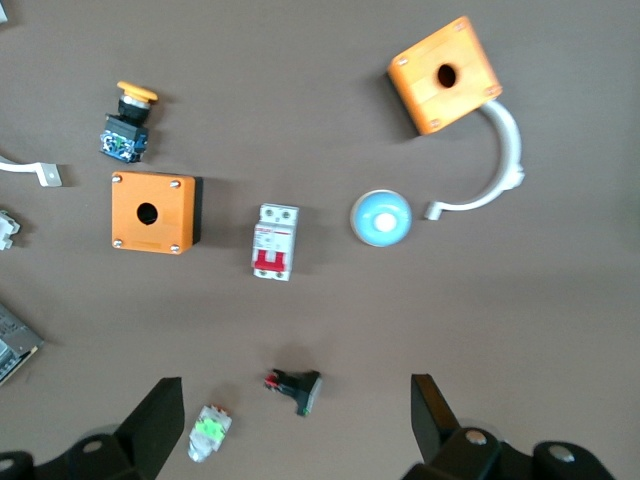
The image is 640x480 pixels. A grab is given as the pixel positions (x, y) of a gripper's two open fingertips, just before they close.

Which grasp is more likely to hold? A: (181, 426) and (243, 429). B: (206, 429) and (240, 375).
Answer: A

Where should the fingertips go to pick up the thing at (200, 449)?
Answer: [[188, 419], [229, 439]]

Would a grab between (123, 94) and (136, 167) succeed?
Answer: No

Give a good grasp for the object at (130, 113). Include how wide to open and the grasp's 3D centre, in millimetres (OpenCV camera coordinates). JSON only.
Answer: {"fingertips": [[99, 109], [165, 137]], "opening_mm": 76, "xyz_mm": [-206, -128, 417]}

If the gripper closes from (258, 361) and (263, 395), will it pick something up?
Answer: No

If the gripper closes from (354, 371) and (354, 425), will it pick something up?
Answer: No

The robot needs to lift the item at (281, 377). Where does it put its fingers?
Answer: [[292, 406], [293, 372]]

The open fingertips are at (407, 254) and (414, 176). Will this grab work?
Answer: No

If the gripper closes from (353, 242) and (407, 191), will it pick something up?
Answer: Yes

